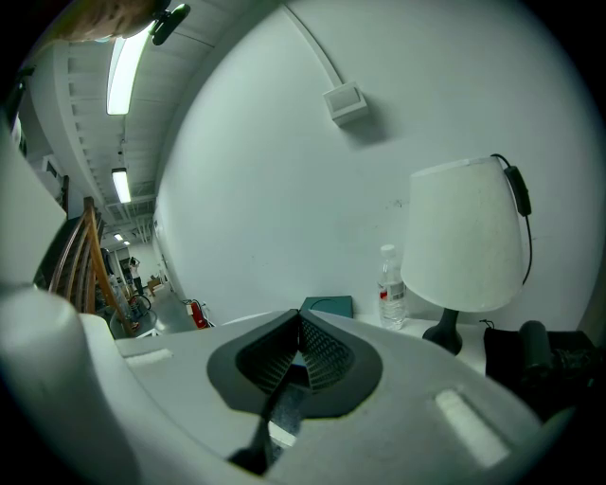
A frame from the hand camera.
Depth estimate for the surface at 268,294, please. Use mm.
624 millimeters.
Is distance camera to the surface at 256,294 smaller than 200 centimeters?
Yes.
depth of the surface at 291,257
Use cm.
49.3 centimeters, roughly.
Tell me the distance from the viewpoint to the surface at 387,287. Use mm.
Looks like 281 millimeters.
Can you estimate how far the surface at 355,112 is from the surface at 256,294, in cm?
Estimated: 79.4 centimeters.
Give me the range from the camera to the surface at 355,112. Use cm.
About 24.9 centimeters from the camera.
